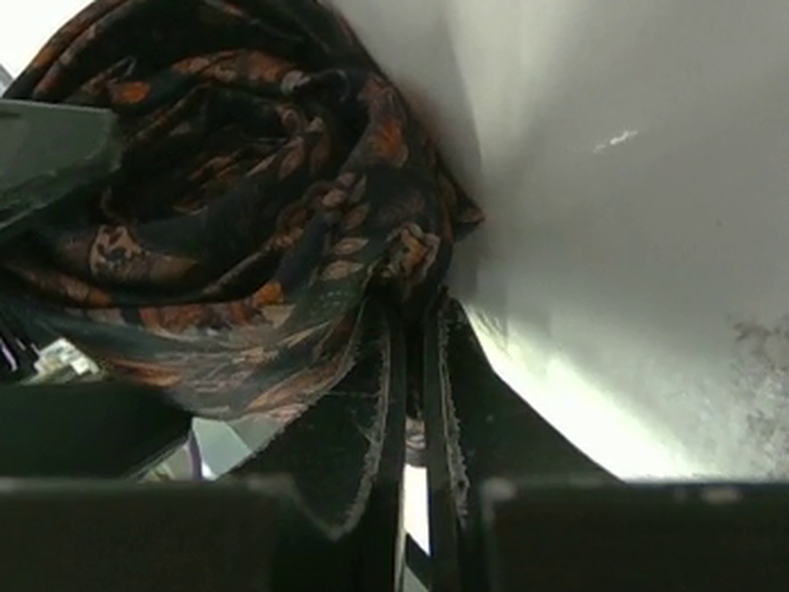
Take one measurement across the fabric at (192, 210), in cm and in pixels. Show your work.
Real size ~ 6.0 cm
Opposite edges: (50, 330), (370, 62)
Size in the image = sqrt((370 - 50)**2 + (330 - 62)**2) = 417 px
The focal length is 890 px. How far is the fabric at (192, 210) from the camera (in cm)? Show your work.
Depth = focal length * real size / size in the image = 890 * 6.0 / 417 = 12.8 cm
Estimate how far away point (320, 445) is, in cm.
8.4
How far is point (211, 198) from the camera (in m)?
0.133
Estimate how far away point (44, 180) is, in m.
0.118
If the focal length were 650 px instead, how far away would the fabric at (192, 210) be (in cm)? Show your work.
Depth = focal length * real size / size in the image = 650 * 6.0 / 417 = 9.4 cm
